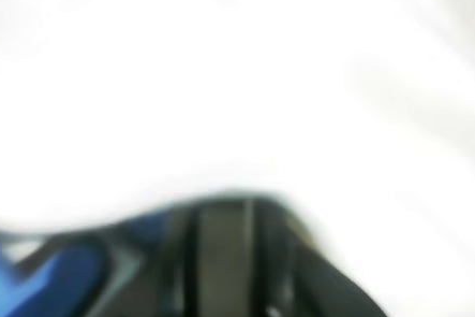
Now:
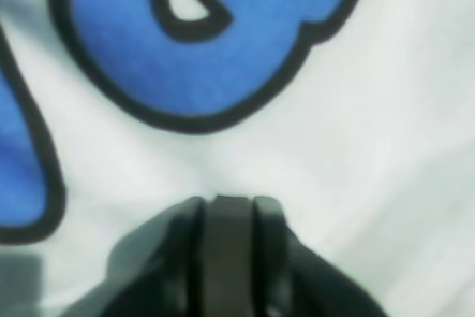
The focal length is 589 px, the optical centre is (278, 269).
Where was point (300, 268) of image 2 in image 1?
on the gripper
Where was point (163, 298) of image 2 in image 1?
on the gripper
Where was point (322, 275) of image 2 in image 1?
on the gripper
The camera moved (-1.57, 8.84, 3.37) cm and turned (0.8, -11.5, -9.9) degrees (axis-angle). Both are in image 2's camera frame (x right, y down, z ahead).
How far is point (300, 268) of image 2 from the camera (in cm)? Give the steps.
Match in image 1: it moves with the camera, so can't triangulate
Depth by eye ≈ 9.7 cm
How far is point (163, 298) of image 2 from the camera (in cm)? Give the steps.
Match in image 1: it moves with the camera, so can't triangulate
Depth by eye ≈ 9.1 cm
